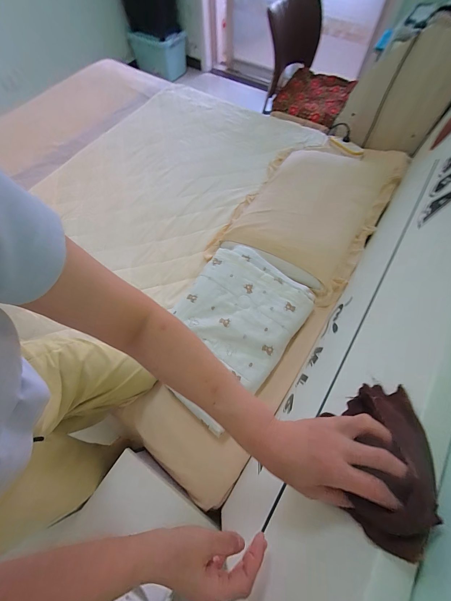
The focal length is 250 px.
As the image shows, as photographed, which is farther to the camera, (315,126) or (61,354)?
(315,126)

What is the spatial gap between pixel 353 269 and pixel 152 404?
0.766 meters

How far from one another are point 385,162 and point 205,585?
1443 millimetres

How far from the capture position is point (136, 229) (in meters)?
1.049

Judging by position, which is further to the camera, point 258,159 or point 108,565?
point 258,159

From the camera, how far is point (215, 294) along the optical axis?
78.7 centimetres

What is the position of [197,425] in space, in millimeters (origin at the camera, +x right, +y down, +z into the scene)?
(-77, 338, 684)

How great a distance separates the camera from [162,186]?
1.189m

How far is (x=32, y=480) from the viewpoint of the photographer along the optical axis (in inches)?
18.93

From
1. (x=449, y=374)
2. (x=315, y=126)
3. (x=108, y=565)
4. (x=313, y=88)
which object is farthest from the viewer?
(x=313, y=88)

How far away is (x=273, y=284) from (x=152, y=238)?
1.778ft

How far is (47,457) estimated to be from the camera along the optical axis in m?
0.533

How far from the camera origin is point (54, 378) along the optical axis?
51.5 cm

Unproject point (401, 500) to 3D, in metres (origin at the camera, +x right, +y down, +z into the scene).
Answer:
(0.155, 0.176, 0.221)

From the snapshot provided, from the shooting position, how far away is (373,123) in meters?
1.157

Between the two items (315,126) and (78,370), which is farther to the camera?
(315,126)

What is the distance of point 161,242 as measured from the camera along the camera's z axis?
1.006m

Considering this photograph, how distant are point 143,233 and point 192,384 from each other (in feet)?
2.869

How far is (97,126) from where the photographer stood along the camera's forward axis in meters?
1.292

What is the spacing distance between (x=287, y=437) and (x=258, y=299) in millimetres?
524

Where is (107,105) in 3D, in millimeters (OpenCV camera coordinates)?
(-648, -1071, 1385)

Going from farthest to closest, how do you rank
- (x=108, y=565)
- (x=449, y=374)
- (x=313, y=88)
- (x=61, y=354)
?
1. (x=313, y=88)
2. (x=449, y=374)
3. (x=61, y=354)
4. (x=108, y=565)

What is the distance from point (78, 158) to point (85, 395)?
1.158 meters
